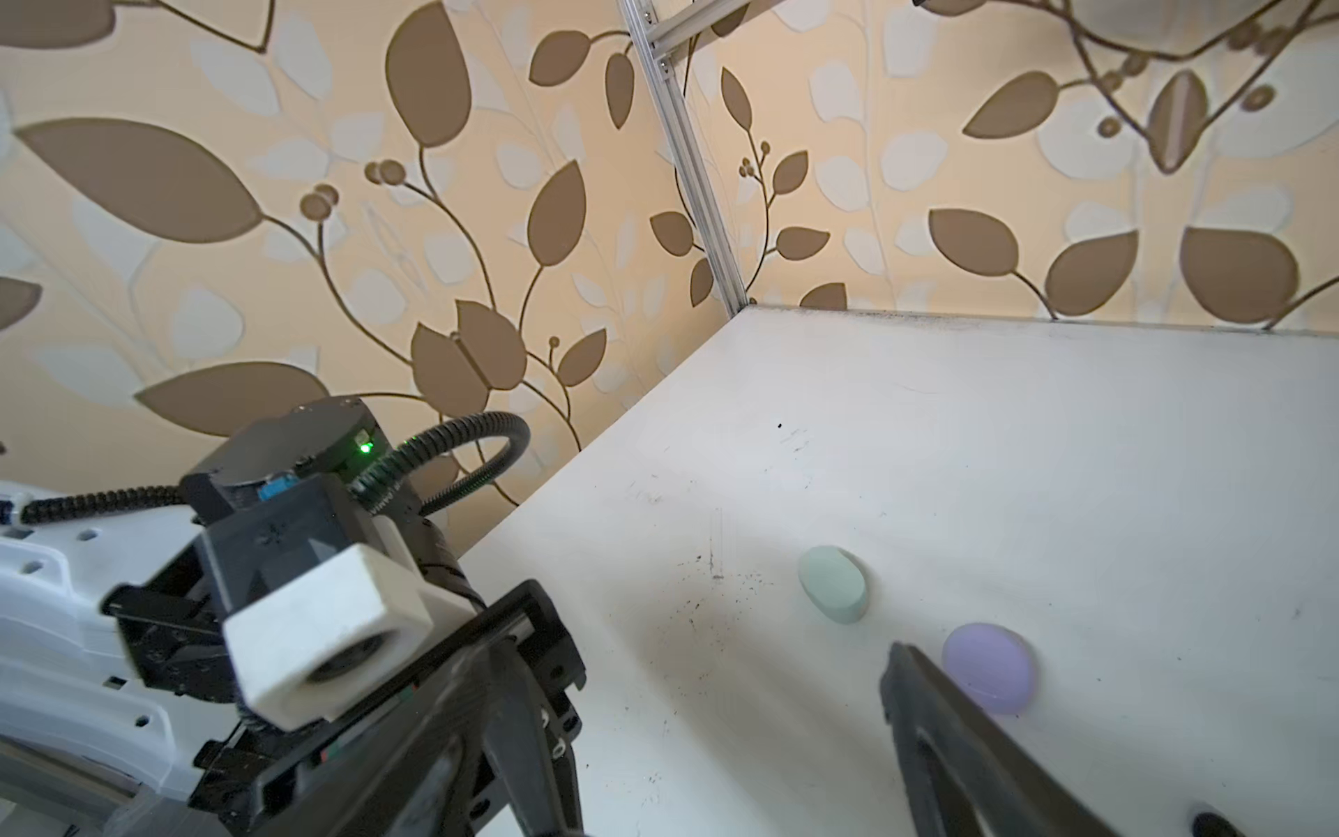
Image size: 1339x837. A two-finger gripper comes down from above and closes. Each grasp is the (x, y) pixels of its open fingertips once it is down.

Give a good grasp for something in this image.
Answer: [[804, 616], [863, 567]]

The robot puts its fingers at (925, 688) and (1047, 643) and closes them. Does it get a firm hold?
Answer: Yes

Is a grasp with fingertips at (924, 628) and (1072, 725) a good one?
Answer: Yes

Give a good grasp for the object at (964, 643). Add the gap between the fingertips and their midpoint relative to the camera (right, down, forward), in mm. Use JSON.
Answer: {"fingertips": [[927, 662], [1055, 685]], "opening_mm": 69, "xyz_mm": [191, 160, 299]}

